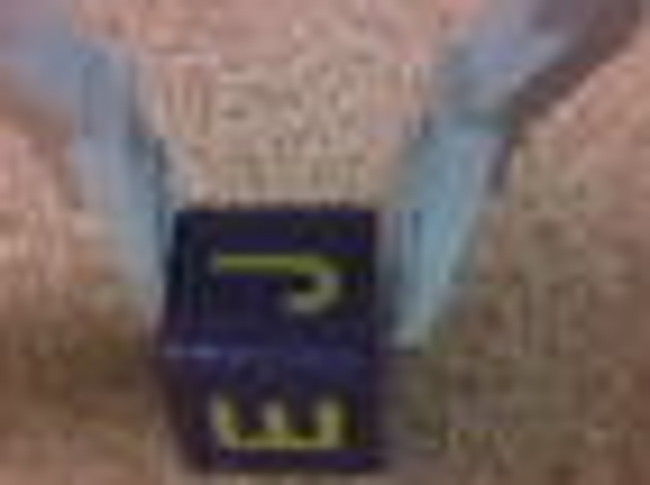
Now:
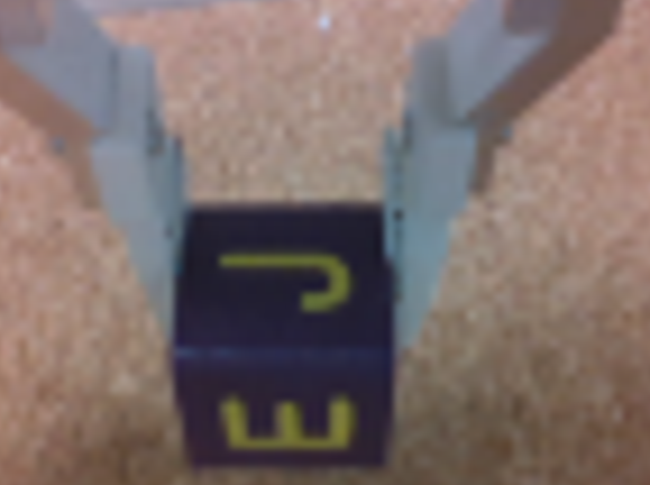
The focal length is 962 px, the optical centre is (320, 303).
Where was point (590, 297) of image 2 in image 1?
[609, 172]
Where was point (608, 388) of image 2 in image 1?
[617, 264]
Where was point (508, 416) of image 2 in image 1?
[503, 285]
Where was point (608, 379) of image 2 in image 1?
[618, 255]
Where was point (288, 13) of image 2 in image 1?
out of view
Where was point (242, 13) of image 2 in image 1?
out of view
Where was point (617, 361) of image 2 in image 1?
[631, 238]
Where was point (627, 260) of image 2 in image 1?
out of view
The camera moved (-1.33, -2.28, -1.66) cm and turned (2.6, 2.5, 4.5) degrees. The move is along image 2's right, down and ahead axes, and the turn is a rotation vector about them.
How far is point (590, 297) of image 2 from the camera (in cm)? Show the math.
Match in image 1: (609, 172)
Lens distortion: small
Without the rotation = (609, 172) rotated by (-2.6, -2.5, -4.5) degrees = (553, 197)
Shift in y = 197 - 297 = -100 px
Pixels from centre = 197 - 303 = -106 px
Depth = (focal length * move down - pixels from centre * move ahead) / shift = (962 * (-2.28) - (-106) * (-1.66)) / (-100) = (-2193.36 - 175.96) / (-100) = -2369.32 / (-100) = 23.7 cm
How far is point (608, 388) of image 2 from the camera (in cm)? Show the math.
Match in image 1: (617, 264)
Lens distortion: small
Without the rotation = (617, 264) rotated by (-2.6, -2.5, -4.5) degrees = (569, 287)
Shift in y = 287 - 388 = -101 px
Pixels from centre = 287 - 303 = -16 px
Depth = (focal length * move down - pixels from centre * move ahead) / shift = (962 * (-2.28) - (-16) * (-1.66)) / (-101) = (-2193.36 - 26.56) / (-101) = -2219.92 / (-101) = 22.0 cm
